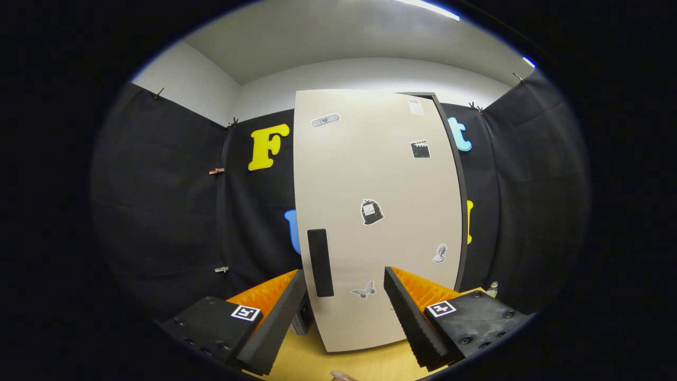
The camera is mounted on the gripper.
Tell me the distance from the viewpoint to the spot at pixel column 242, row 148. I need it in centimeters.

95.6

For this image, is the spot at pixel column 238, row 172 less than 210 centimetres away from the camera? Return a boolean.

true

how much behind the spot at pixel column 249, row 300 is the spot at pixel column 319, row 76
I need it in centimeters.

96.1

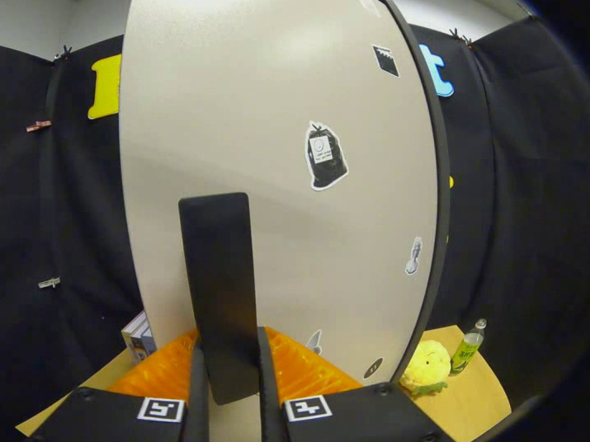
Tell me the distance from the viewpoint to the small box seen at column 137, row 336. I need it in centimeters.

44.8

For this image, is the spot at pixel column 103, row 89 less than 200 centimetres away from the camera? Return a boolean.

true

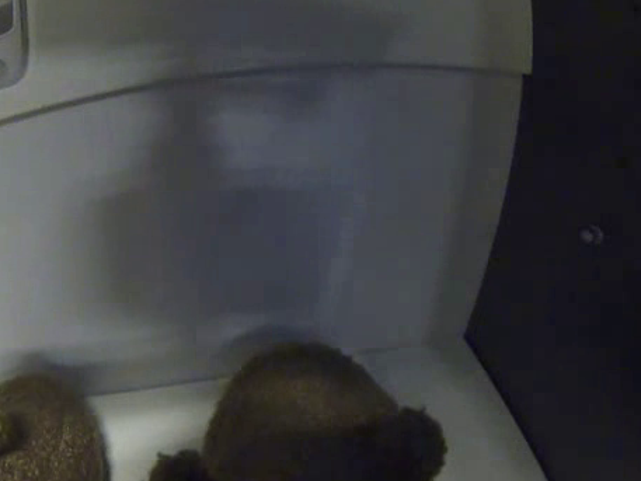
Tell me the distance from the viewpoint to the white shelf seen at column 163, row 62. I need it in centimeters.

12.8

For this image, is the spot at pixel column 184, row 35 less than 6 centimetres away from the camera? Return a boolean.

false

